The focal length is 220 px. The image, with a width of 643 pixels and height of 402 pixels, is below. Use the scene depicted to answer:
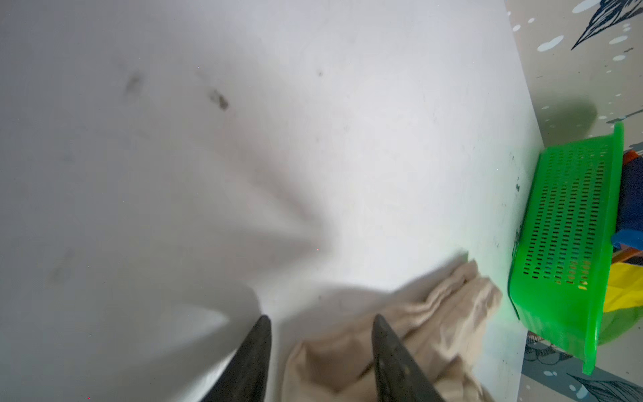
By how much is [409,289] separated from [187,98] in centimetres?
17.6

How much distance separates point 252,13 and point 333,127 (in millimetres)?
53

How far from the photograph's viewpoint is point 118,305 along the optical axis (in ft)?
0.223

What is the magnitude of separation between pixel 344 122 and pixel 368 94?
0.97 inches

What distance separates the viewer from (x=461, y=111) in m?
0.207

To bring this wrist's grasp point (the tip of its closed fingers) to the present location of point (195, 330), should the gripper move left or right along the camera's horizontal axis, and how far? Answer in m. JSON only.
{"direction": "left", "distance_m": 0.045}

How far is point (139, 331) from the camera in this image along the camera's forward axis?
7.2cm

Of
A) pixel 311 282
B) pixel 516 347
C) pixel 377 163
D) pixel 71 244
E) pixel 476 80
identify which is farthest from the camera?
pixel 516 347

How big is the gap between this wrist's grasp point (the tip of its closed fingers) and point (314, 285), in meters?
0.023

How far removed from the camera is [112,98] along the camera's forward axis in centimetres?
6.2

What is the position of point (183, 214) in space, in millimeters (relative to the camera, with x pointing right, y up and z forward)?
(-46, -6, 76)

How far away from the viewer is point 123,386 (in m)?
0.070

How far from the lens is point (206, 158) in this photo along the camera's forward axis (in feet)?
0.259

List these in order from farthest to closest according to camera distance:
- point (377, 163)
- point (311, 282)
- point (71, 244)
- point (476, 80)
point (476, 80)
point (377, 163)
point (311, 282)
point (71, 244)

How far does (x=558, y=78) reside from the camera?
1.269 ft

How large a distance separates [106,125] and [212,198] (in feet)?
0.110

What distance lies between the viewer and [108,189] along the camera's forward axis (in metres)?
0.064

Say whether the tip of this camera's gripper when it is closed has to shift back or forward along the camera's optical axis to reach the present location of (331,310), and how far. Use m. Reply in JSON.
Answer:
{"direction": "forward", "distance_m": 0.030}

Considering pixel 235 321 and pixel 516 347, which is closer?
pixel 235 321

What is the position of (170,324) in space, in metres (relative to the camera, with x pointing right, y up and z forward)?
(-0.051, -0.041, 0.077)

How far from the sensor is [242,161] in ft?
0.285

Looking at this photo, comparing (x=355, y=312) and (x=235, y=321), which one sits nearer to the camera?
(x=235, y=321)

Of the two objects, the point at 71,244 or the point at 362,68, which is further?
the point at 362,68

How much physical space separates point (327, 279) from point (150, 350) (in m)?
0.076

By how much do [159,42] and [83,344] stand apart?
0.084 meters

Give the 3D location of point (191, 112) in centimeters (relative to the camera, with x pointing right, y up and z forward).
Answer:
(-4.3, 2.6, 7.4)

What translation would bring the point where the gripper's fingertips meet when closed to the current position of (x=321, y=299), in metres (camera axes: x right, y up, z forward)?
(0.001, 0.000, 0.025)
